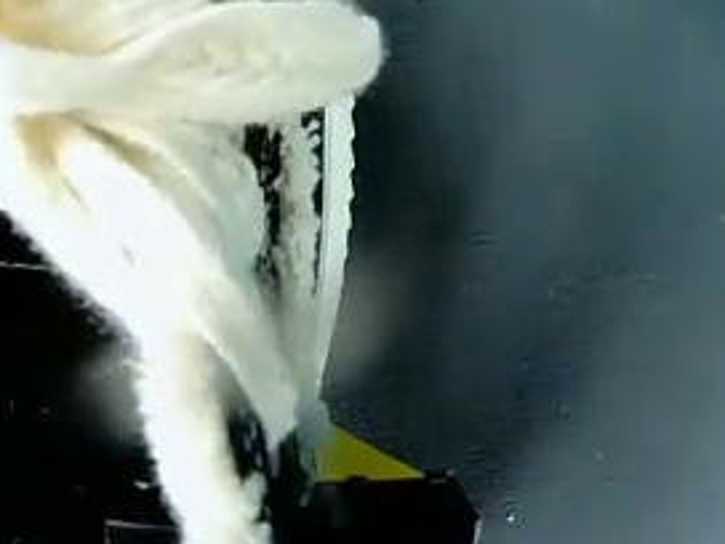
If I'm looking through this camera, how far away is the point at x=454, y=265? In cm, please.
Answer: 13.5 centimetres
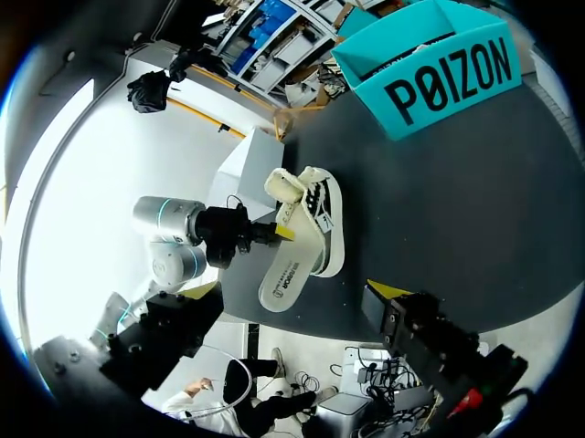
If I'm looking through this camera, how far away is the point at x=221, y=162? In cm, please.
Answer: 193.2 centimetres
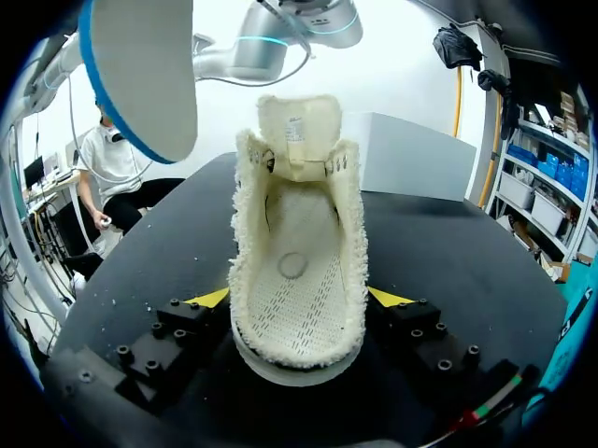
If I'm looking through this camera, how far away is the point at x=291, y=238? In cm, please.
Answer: 16.8 centimetres
